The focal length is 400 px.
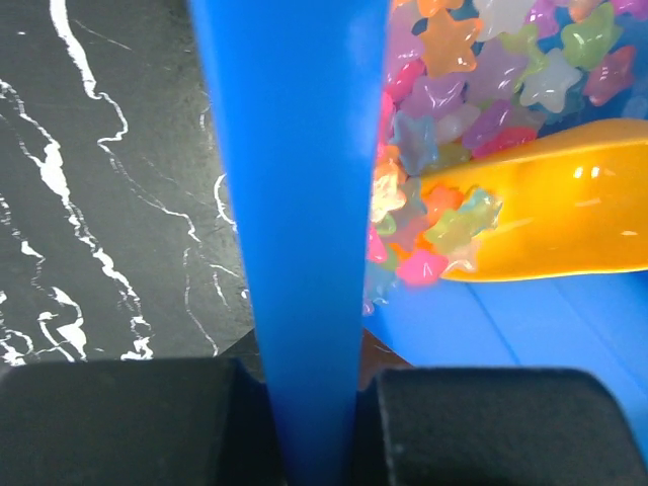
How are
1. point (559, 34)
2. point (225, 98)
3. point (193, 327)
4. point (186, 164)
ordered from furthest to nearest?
point (193, 327) > point (186, 164) > point (559, 34) > point (225, 98)

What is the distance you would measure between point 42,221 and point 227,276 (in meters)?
0.103

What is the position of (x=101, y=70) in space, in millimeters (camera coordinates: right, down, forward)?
(-102, -80, 178)

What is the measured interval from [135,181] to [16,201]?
0.065 meters

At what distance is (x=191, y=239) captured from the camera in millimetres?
221

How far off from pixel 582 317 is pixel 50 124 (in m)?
0.260

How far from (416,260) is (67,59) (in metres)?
0.178

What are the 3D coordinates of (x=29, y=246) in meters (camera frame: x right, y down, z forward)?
(-0.166, 0.000, 0.219)

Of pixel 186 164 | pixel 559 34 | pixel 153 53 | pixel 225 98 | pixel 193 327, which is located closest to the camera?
pixel 225 98

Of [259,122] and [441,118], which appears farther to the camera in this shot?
[441,118]

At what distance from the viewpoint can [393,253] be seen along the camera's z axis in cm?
16.3

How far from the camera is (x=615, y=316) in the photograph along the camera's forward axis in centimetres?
16.8

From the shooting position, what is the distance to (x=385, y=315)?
0.540 ft

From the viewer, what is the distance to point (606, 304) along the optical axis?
0.172m

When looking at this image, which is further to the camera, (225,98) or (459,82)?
(459,82)

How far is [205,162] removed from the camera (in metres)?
0.200

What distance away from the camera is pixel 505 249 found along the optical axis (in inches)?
6.47

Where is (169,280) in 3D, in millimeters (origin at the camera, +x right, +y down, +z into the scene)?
(-92, 20, 233)

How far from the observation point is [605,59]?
0.143 metres

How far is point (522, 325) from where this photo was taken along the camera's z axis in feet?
0.537

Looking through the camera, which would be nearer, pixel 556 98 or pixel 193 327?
pixel 556 98

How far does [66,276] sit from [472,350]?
224 millimetres
